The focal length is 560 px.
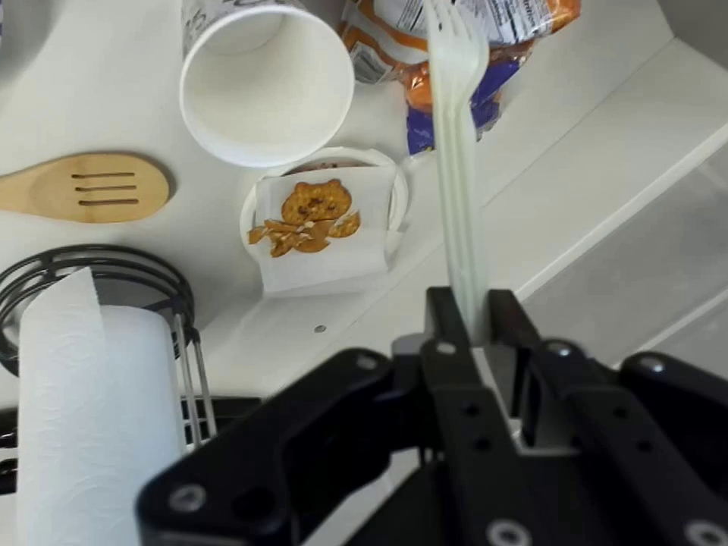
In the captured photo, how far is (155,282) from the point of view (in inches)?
18.05

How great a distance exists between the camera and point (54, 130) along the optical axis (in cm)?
37.0

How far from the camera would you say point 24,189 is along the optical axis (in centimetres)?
38.6

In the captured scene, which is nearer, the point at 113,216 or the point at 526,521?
the point at 526,521

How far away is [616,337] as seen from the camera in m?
0.47

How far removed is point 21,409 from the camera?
38.0cm

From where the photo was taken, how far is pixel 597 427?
93 mm

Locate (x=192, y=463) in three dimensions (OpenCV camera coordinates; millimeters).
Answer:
(-28, 32, 92)

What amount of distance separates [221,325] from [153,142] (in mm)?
222

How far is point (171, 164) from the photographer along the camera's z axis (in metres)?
0.42

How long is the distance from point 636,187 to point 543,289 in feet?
0.39

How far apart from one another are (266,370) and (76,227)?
28.9 centimetres

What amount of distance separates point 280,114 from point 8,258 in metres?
0.26

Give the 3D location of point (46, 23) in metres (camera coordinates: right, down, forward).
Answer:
(-0.183, -0.144, 0.324)

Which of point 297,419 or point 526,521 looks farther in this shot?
point 297,419

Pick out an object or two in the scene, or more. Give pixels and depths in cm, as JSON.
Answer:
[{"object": "white plastic fork", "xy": [455, 160], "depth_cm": 17.5}]

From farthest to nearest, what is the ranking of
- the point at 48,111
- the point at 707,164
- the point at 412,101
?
the point at 707,164, the point at 412,101, the point at 48,111

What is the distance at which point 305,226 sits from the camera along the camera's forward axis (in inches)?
18.91
